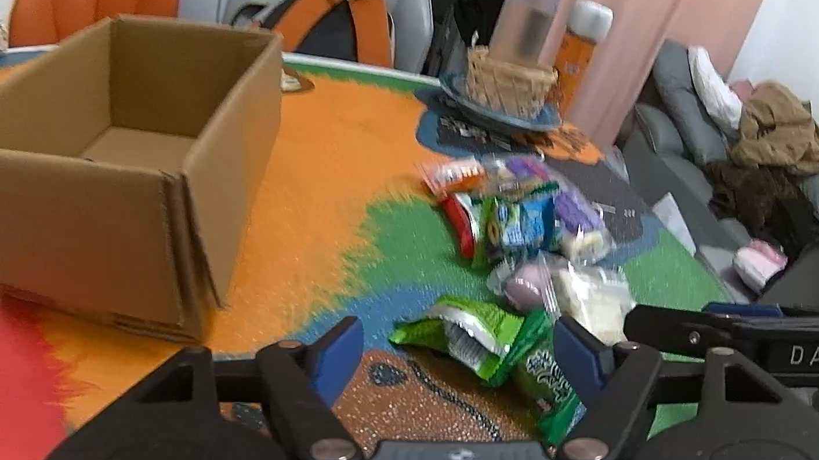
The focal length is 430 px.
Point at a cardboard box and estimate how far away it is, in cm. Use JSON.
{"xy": [137, 134], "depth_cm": 27.8}
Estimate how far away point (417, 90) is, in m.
0.552
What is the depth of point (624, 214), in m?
0.443
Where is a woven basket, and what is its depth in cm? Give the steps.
Pixel: (507, 87)
Edge pixels: (468, 71), (546, 96)
Span in the image = sqrt((546 - 468)^2 + (96 - 71)^2) = 82 px
Actual span ≈ 9.9 cm
Distance from the camera = focal length * actual span / span in the image = 430 * 9.9 / 82 = 51.9 cm
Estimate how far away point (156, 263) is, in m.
0.135
